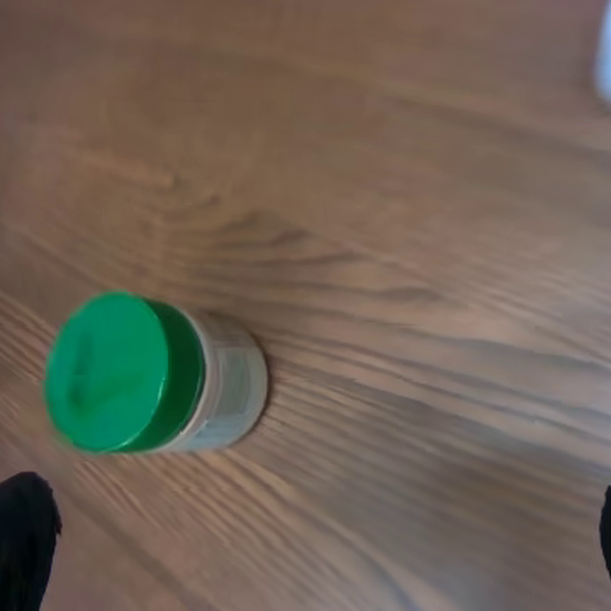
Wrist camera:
depth reading for the green lid at (x=128, y=358) - 215 mm
the green lid at (x=128, y=358) measured width - 67 mm
